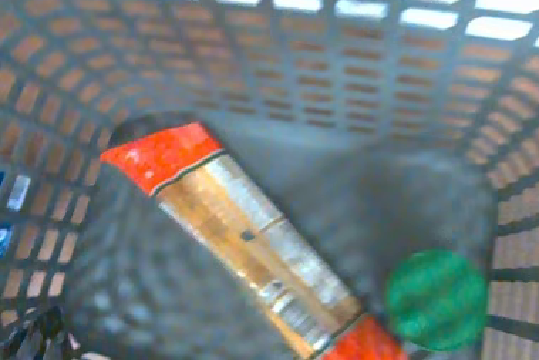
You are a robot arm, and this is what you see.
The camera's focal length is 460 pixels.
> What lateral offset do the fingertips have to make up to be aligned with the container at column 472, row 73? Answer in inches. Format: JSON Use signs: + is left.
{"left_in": -3.8}
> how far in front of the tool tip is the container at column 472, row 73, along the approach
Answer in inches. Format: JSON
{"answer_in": 8.1}
